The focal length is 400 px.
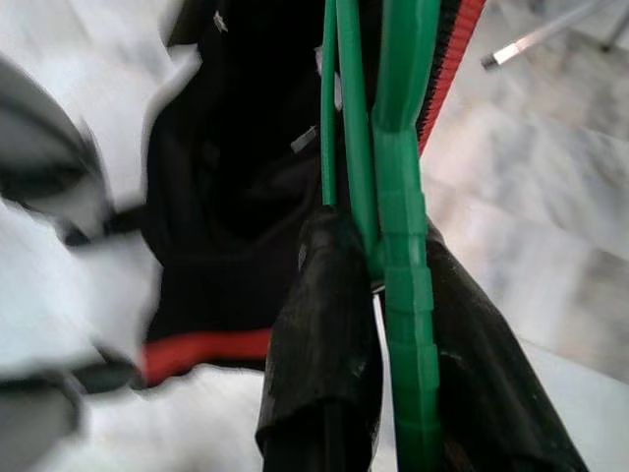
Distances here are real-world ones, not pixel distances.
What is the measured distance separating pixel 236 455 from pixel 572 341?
79.1 cm

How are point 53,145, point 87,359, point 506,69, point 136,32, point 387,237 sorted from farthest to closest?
point 506,69 → point 136,32 → point 87,359 → point 53,145 → point 387,237

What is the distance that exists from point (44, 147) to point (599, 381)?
45.39 inches

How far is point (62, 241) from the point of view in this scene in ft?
2.322

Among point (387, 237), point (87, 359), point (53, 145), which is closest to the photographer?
point (387, 237)

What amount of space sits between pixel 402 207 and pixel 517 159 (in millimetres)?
1069

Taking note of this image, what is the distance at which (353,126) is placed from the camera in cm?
7.4

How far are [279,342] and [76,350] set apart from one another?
0.765m

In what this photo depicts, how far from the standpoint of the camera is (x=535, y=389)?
0.183 feet

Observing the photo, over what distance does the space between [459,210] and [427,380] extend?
0.929 metres

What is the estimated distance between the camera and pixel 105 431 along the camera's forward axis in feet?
2.204

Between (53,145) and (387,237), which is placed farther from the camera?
(53,145)

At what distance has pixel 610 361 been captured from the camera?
946 millimetres

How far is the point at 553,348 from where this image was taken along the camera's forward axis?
0.914 meters

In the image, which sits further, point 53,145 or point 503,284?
point 503,284

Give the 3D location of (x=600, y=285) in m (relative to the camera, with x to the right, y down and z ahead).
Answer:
(0.711, 0.133, 0.979)

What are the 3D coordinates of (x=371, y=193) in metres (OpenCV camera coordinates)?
(0.010, -0.007, 0.071)

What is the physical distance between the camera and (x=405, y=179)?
6.4 centimetres

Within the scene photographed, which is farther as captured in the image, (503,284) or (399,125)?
(503,284)

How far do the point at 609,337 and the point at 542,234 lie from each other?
0.970 feet

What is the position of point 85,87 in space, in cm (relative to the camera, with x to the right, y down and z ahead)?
(-46.0, -29.1, 79.6)

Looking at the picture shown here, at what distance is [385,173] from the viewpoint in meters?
0.065

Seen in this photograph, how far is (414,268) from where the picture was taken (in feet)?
0.200
